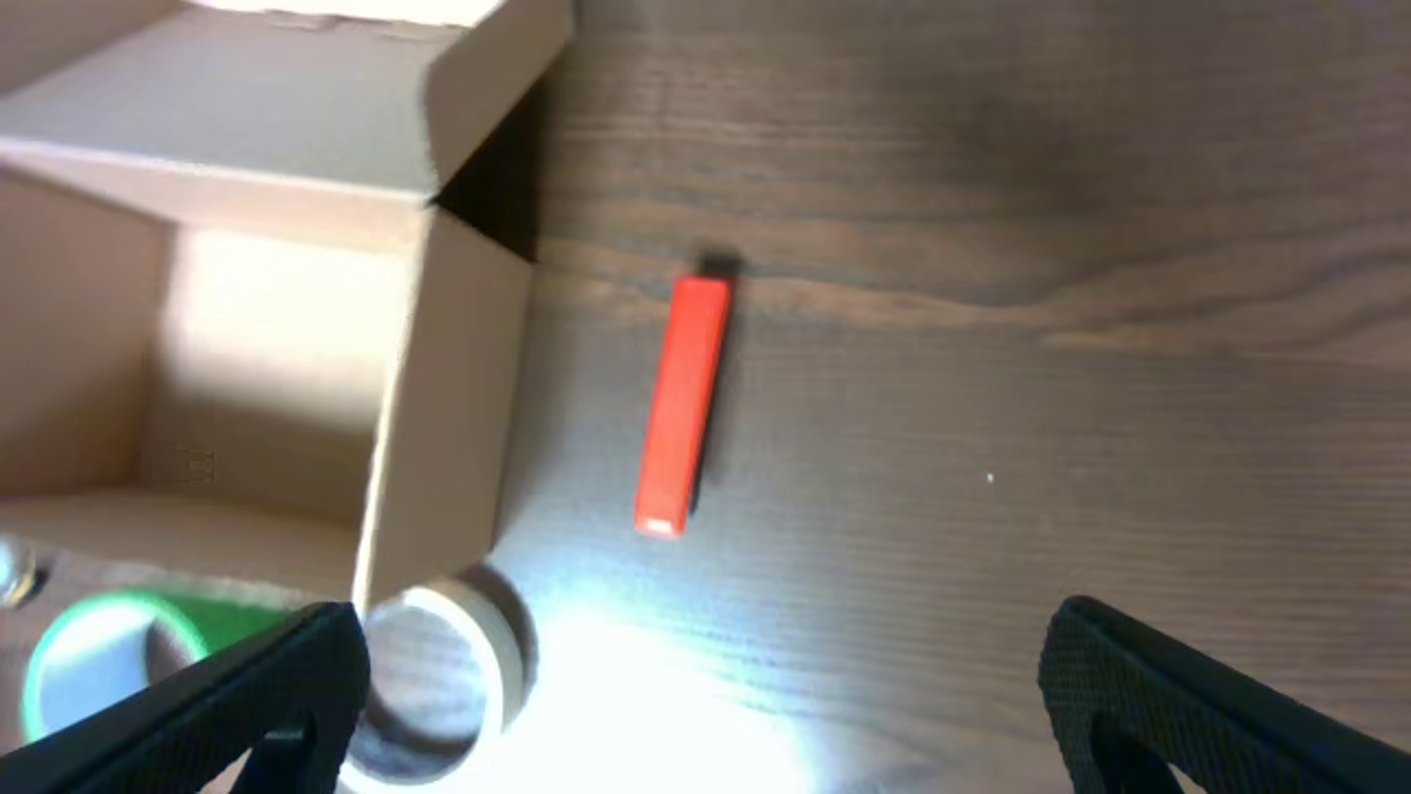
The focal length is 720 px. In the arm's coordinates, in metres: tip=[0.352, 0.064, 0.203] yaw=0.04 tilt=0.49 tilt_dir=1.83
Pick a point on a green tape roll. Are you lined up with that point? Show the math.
Green tape roll: at (128, 636)
Going straight down, the gripper lands at: (758, 502)
Error right in the picture ≈ -0.289 m
Error up in the picture ≈ -0.066 m
Picture right, in the arm's axes = (cos(yaw), sin(yaw)) = (cos(0.04), sin(0.04)) = (0.999, 0.040)
Picture up, in the arm's axes = (-sin(yaw), cos(yaw)) = (-0.040, 0.999)
Move = error right · picture right + error up · picture up = -0.289 · (0.999, 0.040) + (-0.066) · (-0.040, 0.999) = (-0.286, -0.077) m
New position = tip + move = (0.352, 0.064) + (-0.286, -0.077) = (0.066, -0.013) m
Length of the move = √((-0.286)² + (-0.077)²) = 0.296 m
Lined up (within 0.02 m)? 0.296 ≥ 0.02, so no
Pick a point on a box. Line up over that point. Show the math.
Box: at (261, 316)
Going straight down, the gripper lands at: (758, 502)
Error right in the picture ≈ -0.235 m
Error up in the picture ≈ 0.083 m
Picture right, in the arm's axes = (cos(yaw), sin(yaw)) = (cos(0.04), sin(0.04)) = (0.999, 0.040)
Picture up, in the arm's axes = (-sin(yaw), cos(yaw)) = (-0.040, 0.999)
Move = error right · picture right + error up · picture up = -0.235 · (0.999, 0.040) + 0.083 · (-0.040, 0.999) = (-0.238, 0.074) m
New position = tip + move = (0.352, 0.064) + (-0.238, 0.074) = (0.114, 0.138) m
Length of the move = √((-0.238)² + 0.074²) = 0.249 m
Already lined up (within 0.02 m)? 0.249 ≥ 0.02, so no
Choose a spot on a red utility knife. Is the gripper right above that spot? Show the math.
Red utility knife: at (702, 294)
Going straight down, the gripper lands at: (758, 502)
Error right in the picture ≈ -0.021 m
Error up in the picture ≈ 0.084 m
Picture right, in the arm's axes = (cos(yaw), sin(yaw)) = (cos(0.04), sin(0.04)) = (0.999, 0.040)
Picture up, in the arm's axes = (-sin(yaw), cos(yaw)) = (-0.040, 0.999)
Move = error right · picture right + error up · picture up = -0.021 · (0.999, 0.040) + 0.084 · (-0.040, 0.999) = (-0.024, 0.083) m
New position = tip + move = (0.352, 0.064) + (-0.024, 0.083) = (0.328, 0.147) m
Length of the move = √((-0.024)² + 0.083²) = 0.086 m
Lined up (within 0.02 m)? 0.086 ≥ 0.02, so no
